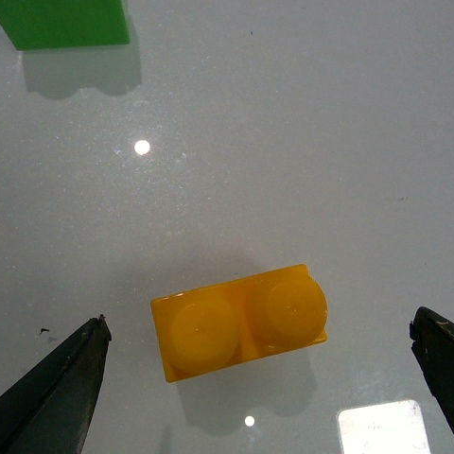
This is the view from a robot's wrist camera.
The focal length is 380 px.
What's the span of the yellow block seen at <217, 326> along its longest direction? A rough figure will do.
Around 6 cm.

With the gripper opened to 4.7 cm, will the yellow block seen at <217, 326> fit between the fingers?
Yes.

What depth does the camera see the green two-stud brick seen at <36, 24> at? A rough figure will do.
Around 19 cm.

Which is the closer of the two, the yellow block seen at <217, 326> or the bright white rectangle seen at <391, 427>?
The yellow block.

